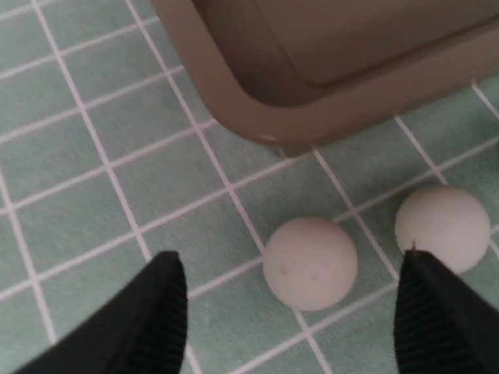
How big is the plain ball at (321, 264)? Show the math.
Physical size ≈ 3.8 cm
Opposite edges: (263, 261), (357, 266)
Apparent size = √((357 - 263)² + (266 - 261)²) = 94 px
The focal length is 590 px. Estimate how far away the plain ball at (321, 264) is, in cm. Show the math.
Distance = focal length · physical size / apparent size = 590 · 3.8 / 94 = 23.9 cm
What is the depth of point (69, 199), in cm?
27.9
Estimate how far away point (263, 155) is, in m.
0.293
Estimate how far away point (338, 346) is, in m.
0.250
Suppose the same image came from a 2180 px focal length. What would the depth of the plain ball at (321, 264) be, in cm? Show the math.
Distance = focal length · physical size / apparent size = 2180 · 3.8 / 94 = 88.1 cm
